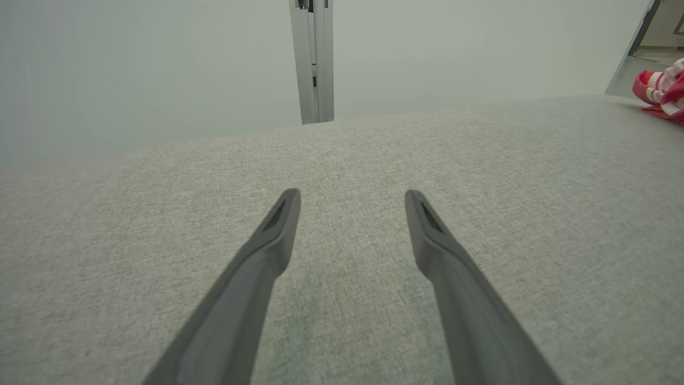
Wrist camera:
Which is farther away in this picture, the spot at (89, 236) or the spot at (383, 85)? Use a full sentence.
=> Looking at the spot at (89, 236) and the spot at (383, 85), the one further back is the spot at (383, 85).
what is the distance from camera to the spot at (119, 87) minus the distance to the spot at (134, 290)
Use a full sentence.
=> The additional distance from the camera to the spot at (119, 87), beyond the spot at (134, 290), is 34.1 centimetres.
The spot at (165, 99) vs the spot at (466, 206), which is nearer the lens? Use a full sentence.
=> Between the spot at (165, 99) and the spot at (466, 206), the lens is nearest to the spot at (466, 206).
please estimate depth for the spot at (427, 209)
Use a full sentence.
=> The distance from the camera to the spot at (427, 209) is 9.8 centimetres.
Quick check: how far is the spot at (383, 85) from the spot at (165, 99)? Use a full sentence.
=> distance from the spot at (383, 85) to the spot at (165, 99) is roughly 45.5 centimetres
